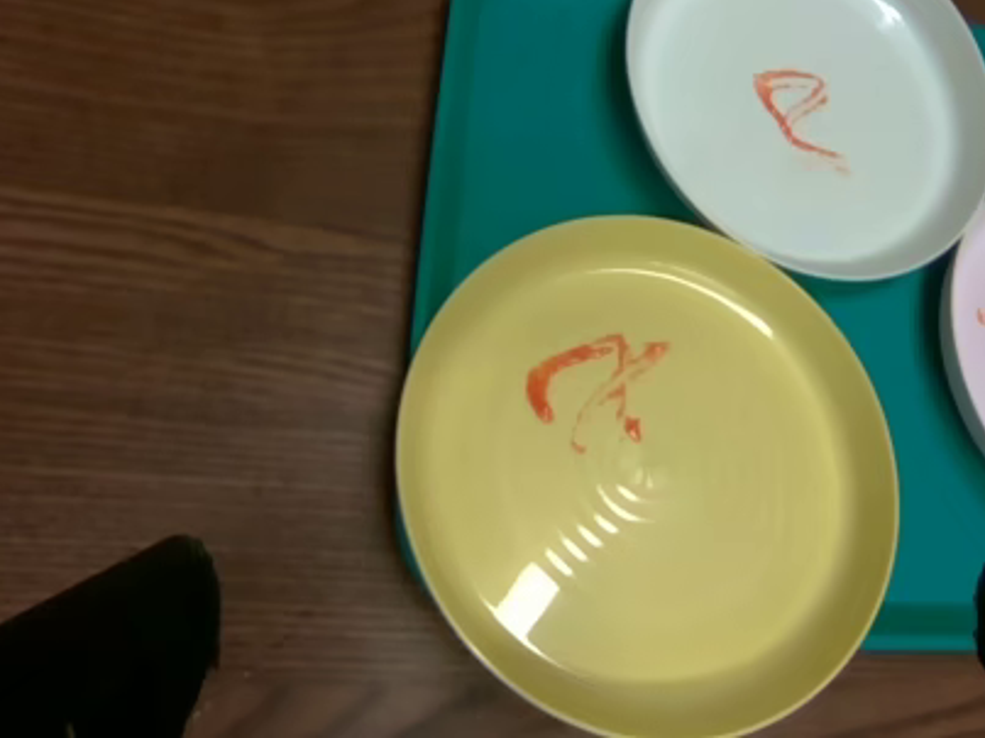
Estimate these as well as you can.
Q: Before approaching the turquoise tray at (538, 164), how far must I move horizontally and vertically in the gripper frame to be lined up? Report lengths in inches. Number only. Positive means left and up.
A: [1.0, -0.9]
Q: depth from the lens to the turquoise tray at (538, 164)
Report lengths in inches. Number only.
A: 13.2
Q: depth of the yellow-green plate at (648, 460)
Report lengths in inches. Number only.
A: 11.6
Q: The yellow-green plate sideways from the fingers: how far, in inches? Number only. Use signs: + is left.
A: -0.8
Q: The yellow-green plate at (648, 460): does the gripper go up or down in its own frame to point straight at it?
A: down
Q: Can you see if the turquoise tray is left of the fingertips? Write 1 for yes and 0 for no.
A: 1
